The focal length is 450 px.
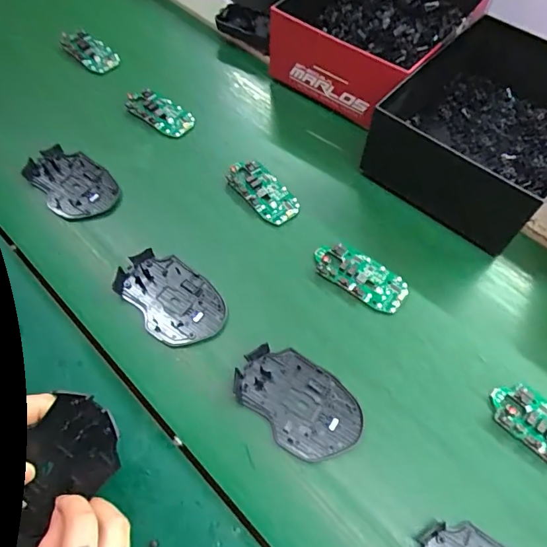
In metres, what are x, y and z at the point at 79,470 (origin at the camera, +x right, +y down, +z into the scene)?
(-0.140, 0.142, 0.325)

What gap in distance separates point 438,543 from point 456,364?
0.15m

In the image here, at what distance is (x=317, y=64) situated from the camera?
1.787 feet

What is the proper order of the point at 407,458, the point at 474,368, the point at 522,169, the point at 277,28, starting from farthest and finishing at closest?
the point at 277,28 → the point at 522,169 → the point at 474,368 → the point at 407,458

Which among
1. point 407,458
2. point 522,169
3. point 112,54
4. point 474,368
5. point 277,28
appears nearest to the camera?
point 407,458

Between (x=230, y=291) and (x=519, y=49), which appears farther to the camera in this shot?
(x=519, y=49)

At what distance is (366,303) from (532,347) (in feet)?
0.53

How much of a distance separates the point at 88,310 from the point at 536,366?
43.4 cm

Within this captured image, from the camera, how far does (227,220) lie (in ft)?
1.65

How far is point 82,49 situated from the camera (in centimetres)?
63.4

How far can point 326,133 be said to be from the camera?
57.5 cm

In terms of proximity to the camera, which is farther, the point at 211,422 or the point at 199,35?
the point at 199,35

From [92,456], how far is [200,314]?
15.8 cm

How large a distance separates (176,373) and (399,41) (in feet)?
1.75

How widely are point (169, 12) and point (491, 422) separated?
702 millimetres

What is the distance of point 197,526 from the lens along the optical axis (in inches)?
13.79

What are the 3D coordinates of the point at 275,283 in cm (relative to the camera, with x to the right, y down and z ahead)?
(0.2, 1.0, 45.4)

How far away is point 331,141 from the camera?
0.57m

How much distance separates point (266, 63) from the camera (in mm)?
644

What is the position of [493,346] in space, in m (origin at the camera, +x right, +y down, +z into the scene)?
(0.210, 0.070, 0.431)

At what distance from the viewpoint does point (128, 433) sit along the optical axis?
381 millimetres

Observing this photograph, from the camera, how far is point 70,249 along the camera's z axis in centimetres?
48.1

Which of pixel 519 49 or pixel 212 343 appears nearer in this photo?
pixel 212 343
